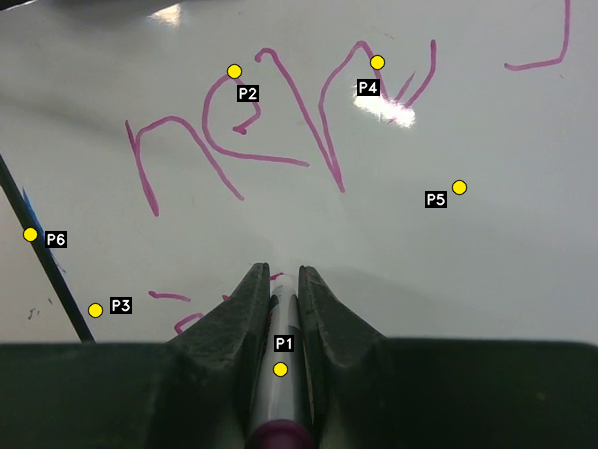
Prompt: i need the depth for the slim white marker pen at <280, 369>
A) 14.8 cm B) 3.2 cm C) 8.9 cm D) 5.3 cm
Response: C) 8.9 cm

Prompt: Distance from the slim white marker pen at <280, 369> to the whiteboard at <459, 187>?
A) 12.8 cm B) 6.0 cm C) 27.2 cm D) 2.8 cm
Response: A) 12.8 cm

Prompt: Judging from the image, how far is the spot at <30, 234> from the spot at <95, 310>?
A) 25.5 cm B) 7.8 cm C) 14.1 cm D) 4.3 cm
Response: D) 4.3 cm

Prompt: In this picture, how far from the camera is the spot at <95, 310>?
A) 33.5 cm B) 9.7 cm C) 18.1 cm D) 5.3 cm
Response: C) 18.1 cm

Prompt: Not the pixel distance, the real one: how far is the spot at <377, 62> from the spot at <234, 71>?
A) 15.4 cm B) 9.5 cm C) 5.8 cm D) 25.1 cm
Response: C) 5.8 cm

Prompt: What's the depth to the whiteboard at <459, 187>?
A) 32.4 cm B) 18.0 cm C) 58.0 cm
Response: B) 18.0 cm

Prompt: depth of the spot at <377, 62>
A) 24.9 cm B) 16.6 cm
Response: B) 16.6 cm

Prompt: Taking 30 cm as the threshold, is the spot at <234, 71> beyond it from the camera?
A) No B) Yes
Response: A) No

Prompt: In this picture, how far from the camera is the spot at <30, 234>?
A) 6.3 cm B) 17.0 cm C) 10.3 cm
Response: B) 17.0 cm

